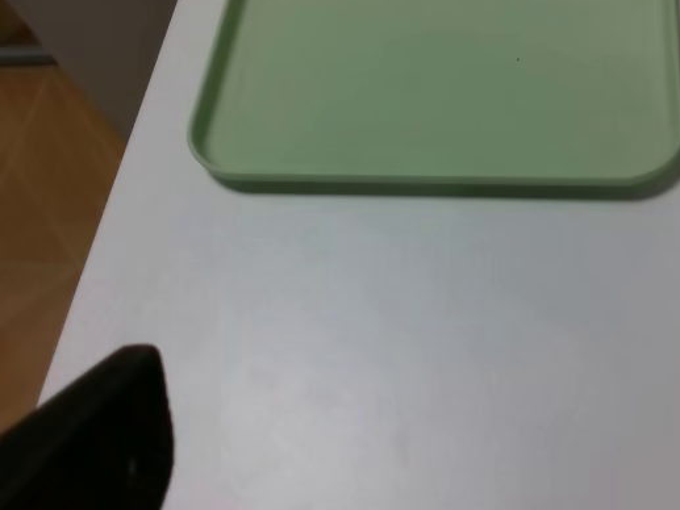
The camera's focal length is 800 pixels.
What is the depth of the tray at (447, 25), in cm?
44.3
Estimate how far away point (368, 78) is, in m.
0.44
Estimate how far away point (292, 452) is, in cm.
33.9
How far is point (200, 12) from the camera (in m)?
0.48
